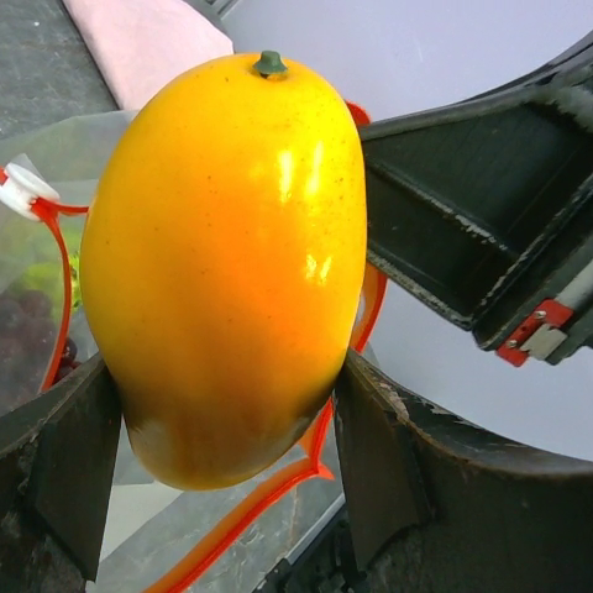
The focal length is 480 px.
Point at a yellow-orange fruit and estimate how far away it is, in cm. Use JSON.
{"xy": [227, 260], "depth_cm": 9.0}
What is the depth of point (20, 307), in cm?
32.4
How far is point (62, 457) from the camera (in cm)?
9.1
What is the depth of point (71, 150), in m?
0.418
